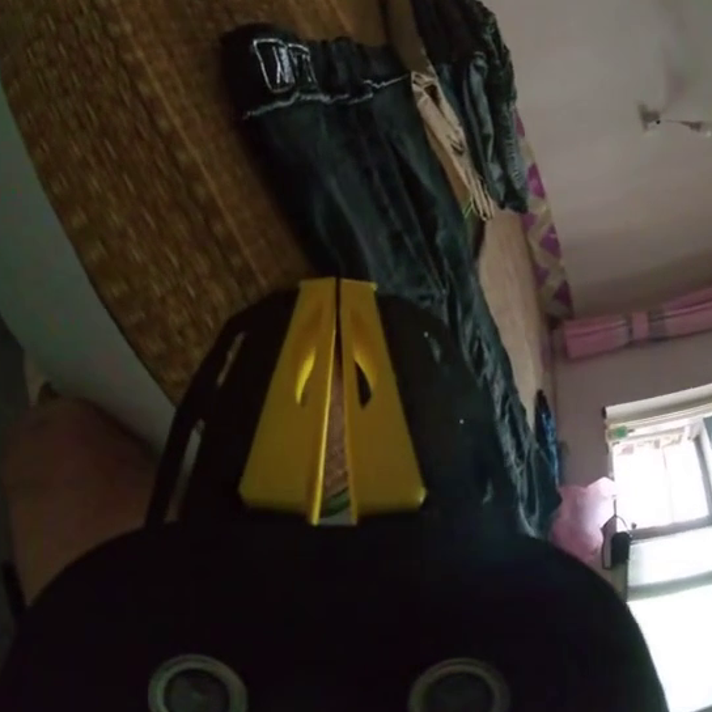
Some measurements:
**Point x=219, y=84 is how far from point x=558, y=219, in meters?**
approx. 2.47 metres

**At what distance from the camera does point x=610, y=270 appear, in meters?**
approx. 2.16 metres

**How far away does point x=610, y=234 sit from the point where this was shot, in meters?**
approx. 2.00 metres

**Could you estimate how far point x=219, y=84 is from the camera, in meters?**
approx. 0.14 metres

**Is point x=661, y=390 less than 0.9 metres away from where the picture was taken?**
no

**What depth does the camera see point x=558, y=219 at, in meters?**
approx. 2.06 metres

